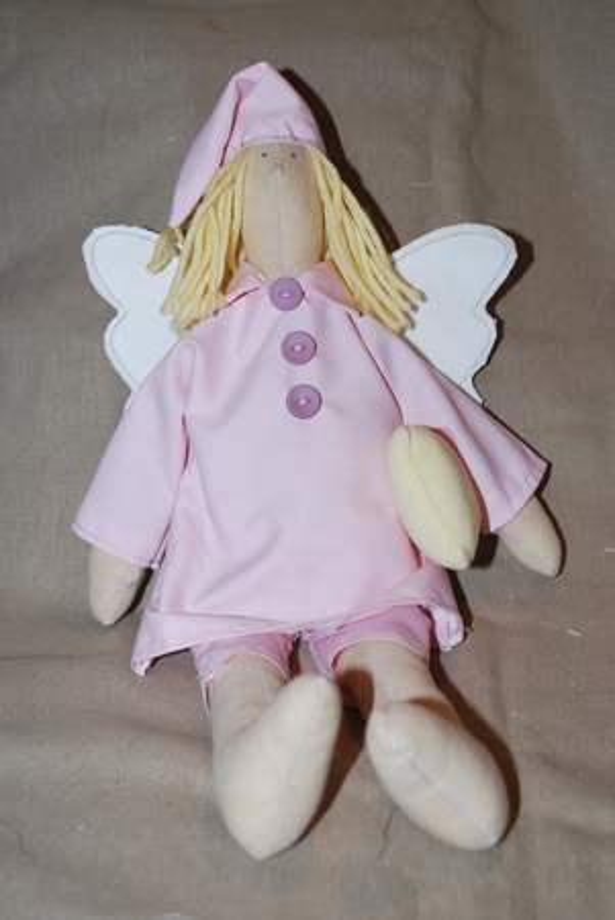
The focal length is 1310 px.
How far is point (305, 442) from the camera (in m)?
0.603
